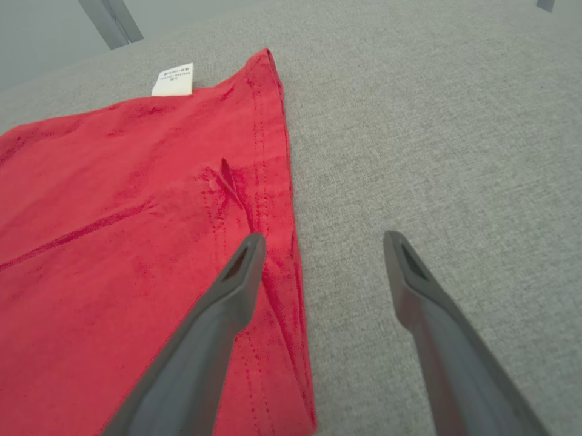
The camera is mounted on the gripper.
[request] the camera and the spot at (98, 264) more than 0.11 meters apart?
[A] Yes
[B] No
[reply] A
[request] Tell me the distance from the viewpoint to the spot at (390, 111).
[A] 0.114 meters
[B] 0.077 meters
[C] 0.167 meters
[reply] C
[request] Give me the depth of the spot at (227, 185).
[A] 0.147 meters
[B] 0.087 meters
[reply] A
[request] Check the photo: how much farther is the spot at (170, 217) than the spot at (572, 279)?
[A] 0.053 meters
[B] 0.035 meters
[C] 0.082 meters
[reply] A
